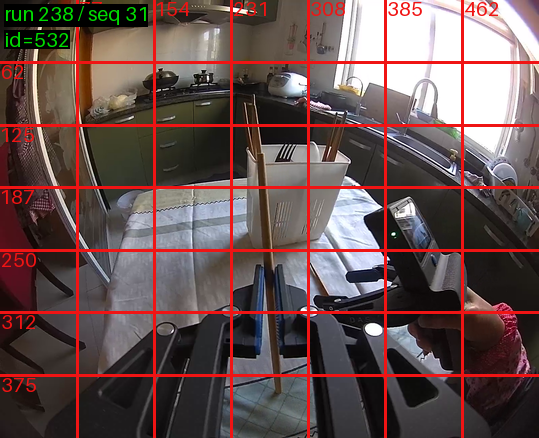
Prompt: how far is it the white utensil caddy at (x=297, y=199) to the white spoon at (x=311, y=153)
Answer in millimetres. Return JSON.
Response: {"answer_mm": 85}

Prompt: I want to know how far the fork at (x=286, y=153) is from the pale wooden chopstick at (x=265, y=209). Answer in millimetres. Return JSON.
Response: {"answer_mm": 190}

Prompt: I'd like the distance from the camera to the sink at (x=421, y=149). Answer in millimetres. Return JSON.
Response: {"answer_mm": 943}

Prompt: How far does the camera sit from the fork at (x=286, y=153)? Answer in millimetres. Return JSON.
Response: {"answer_mm": 301}

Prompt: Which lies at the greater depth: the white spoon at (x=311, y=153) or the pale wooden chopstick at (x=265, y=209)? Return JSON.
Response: {"answer": "white spoon"}

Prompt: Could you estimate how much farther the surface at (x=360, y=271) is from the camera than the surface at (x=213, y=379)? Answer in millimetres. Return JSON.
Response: {"answer_mm": 226}

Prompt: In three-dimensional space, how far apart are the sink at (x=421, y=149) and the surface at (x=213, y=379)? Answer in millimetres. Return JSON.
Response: {"answer_mm": 1390}

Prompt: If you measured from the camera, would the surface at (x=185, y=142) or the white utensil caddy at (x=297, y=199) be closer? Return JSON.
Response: {"answer": "white utensil caddy at (x=297, y=199)"}

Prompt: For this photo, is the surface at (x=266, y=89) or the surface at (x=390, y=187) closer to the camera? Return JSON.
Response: {"answer": "surface at (x=390, y=187)"}

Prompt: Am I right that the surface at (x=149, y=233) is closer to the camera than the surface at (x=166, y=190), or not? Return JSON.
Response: {"answer": true}

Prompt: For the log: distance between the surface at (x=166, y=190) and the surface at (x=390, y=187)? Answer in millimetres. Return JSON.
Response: {"answer_mm": 924}

